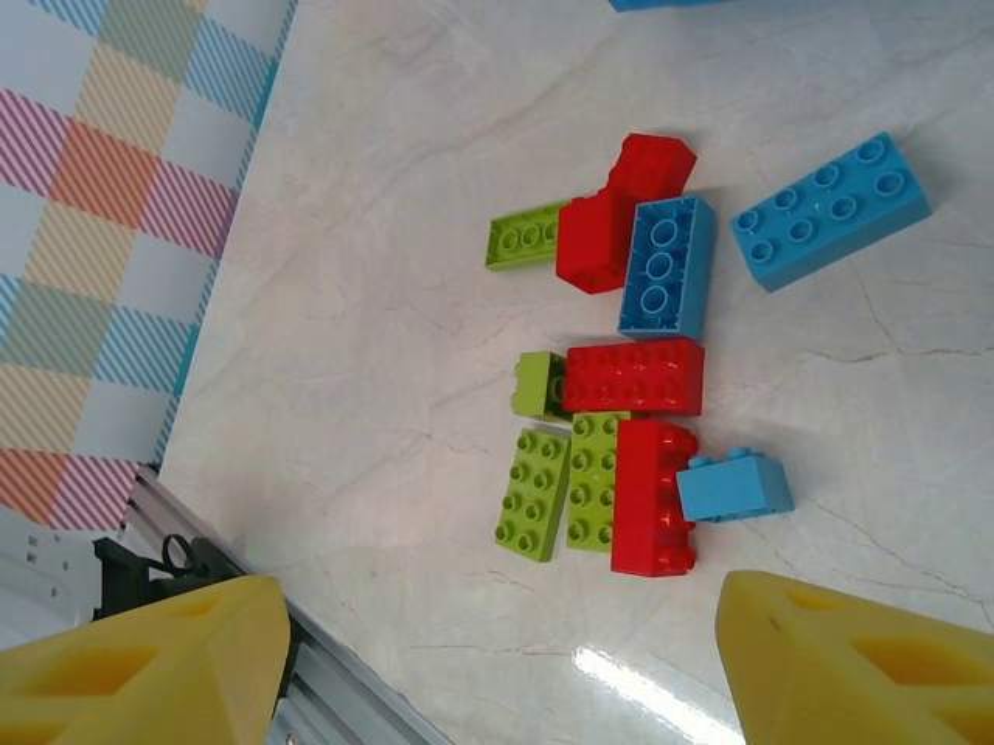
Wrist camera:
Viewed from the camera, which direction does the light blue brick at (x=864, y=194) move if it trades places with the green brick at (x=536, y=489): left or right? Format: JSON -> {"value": "left"}
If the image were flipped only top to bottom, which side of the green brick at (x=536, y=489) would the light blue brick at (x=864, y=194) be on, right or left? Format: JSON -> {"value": "right"}
